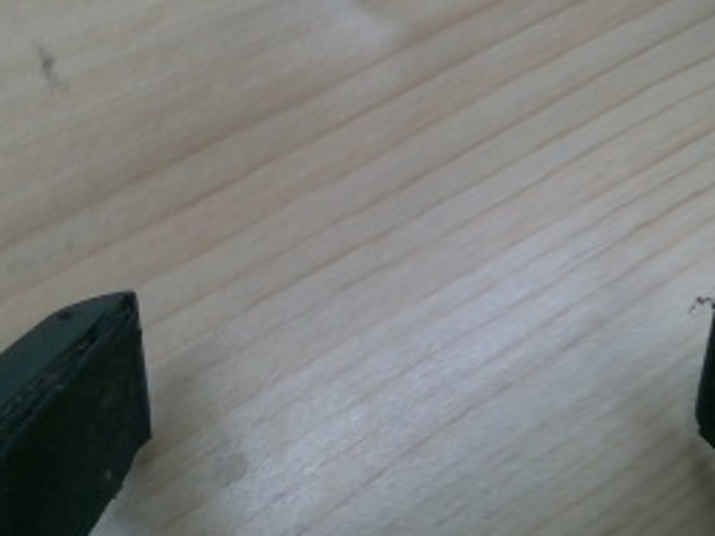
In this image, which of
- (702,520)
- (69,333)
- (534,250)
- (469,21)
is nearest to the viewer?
(69,333)

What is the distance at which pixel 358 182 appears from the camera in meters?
0.123

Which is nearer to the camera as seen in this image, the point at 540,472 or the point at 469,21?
the point at 540,472

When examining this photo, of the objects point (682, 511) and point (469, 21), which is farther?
point (469, 21)

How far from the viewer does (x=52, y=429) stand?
0.065m

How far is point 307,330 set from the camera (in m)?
0.109

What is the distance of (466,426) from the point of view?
0.101 metres

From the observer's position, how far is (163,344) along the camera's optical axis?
0.109 m

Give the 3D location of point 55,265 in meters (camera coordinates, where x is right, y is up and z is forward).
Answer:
(-0.057, 0.000, 0.116)

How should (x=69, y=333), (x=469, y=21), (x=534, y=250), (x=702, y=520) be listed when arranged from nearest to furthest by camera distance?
(x=69, y=333) < (x=702, y=520) < (x=534, y=250) < (x=469, y=21)

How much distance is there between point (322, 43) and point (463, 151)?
4.3 centimetres

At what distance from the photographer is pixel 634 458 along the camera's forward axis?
9.8cm

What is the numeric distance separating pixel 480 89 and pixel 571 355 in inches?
2.41

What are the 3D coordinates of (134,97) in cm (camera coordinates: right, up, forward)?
(-4.9, 3.7, 13.5)

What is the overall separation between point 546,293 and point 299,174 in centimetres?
5.3

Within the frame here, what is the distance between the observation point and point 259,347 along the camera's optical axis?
0.354ft

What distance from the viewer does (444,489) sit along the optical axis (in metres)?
0.096

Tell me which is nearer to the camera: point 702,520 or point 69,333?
point 69,333

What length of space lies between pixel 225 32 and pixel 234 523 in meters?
0.106

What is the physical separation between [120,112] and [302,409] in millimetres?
77

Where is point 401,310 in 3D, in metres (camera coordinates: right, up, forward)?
(0.008, -0.008, 0.111)

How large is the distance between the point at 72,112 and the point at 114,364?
0.256 ft

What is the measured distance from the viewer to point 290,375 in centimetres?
10.5
